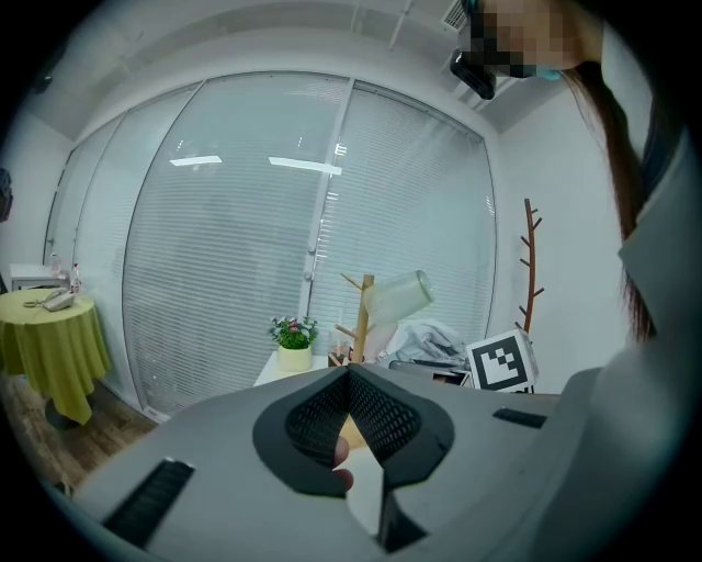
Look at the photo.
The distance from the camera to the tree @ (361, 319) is 12.3 inches.
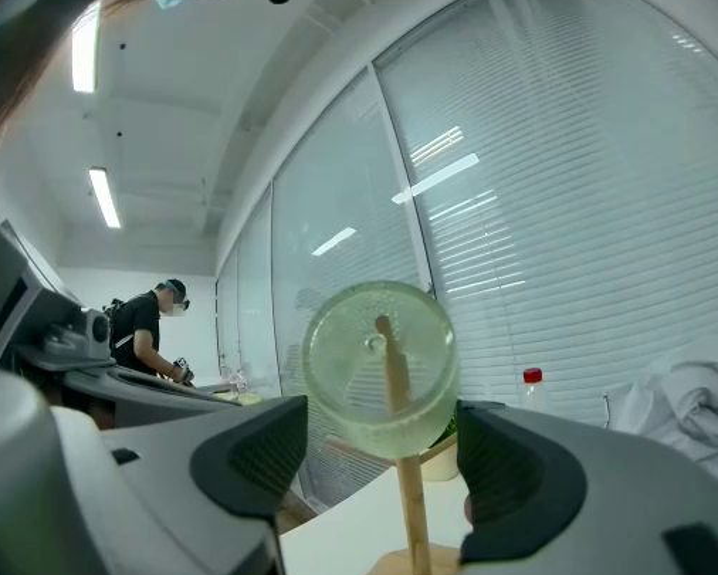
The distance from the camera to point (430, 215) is 22.3 inches.
